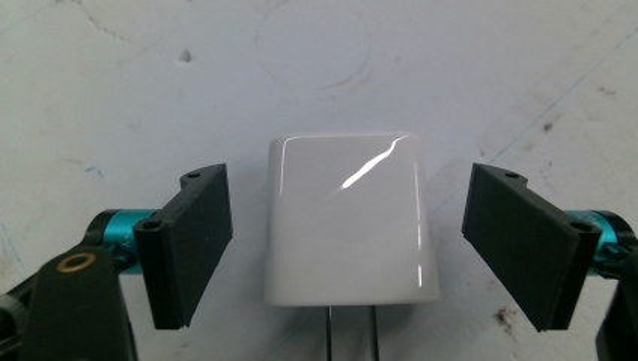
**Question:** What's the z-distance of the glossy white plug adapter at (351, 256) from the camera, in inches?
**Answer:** 3

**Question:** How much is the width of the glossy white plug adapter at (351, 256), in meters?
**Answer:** 0.04

